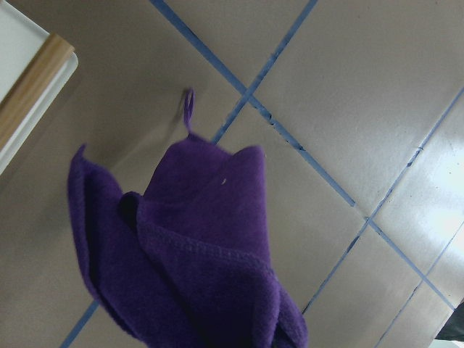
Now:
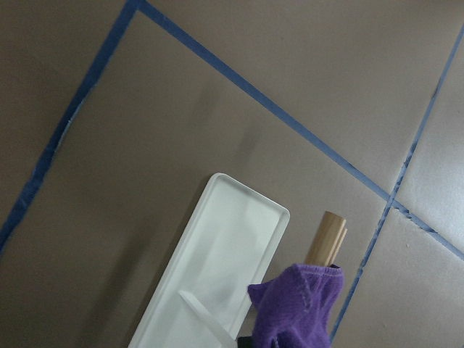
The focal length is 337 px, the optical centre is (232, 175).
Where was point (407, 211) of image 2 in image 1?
[269, 115]
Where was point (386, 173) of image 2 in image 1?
[245, 59]
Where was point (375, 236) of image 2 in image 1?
[222, 132]
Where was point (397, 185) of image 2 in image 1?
[258, 80]
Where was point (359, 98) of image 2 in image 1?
out of view
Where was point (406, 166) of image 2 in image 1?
[273, 60]
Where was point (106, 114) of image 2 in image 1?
out of view
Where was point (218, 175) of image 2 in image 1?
out of view
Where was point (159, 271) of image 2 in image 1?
out of view
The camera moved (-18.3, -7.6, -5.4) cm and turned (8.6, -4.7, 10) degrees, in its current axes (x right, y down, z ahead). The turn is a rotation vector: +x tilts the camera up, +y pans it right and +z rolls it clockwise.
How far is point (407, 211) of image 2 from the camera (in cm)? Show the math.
Match in image 1: (269, 115)
Lens distortion: small
Without the rotation = (269, 115) rotated by (-8.6, 4.7, -10) degrees = (290, 158)
Disparity in x = 290 - 407 = -117 px
Pixels from centre = 290 - 232 = 58 px
Depth = (focal length * move right - pixels from centre * move ahead) / disparity = (337 * (-18.3) - 58 * (-5.4)) / (-117) = (-6167.1 - (-313.2)) / (-117) = -5853.9 / (-117) = 50.0 cm
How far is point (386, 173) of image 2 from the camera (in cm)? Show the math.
Match in image 1: (245, 59)
Lens distortion: small
Without the rotation = (245, 59) rotated by (-8.6, 4.7, -10) degrees = (256, 110)
Disparity in x = 256 - 386 = -130 px
Pixels from centre = 256 - 232 = 24 px
Depth = (focal length * move right - pixels from centre * move ahead) / disparity = (337 * (-18.3) - 24 * (-5.4)) / (-130) = (-6167.1 - (-129.6)) / (-130) = -6037.5 / (-130) = 46.4 cm
